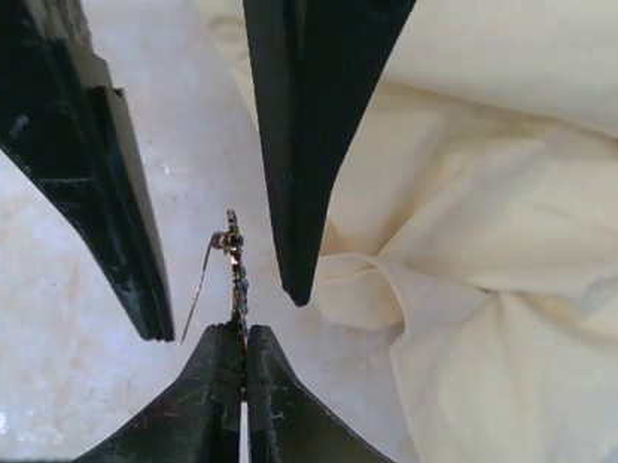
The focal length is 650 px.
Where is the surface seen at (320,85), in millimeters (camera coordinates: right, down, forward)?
(1, -21, 94)

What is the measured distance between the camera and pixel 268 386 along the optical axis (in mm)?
103

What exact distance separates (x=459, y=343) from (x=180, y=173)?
0.550 feet

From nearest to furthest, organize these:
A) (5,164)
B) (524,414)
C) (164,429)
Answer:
(164,429) < (5,164) < (524,414)

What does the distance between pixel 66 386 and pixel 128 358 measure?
0.036 metres

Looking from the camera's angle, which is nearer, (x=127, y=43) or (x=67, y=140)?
(x=67, y=140)

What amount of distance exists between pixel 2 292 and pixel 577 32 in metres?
0.315

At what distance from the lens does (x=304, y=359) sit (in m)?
0.335

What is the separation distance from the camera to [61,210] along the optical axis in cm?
10.2

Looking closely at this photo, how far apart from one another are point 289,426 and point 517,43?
26.7cm

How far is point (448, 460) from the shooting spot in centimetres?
34.1

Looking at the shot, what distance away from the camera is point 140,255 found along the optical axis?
4.53 inches

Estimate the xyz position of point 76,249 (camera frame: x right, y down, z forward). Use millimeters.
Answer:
(-121, 9, 324)

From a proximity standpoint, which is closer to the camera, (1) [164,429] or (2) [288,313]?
(1) [164,429]

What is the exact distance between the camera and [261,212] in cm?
33.1

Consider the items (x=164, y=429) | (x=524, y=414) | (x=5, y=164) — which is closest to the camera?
(x=164, y=429)

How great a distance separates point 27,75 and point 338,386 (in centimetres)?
28.2

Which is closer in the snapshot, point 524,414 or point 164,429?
point 164,429

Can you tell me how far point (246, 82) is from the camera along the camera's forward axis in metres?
0.322

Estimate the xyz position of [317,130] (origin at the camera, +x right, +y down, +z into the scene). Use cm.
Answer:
(0.1, -1.6, 10.1)

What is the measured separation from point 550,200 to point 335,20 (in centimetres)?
28.2

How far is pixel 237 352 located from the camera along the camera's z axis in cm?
12.3

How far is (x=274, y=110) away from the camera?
0.356 ft
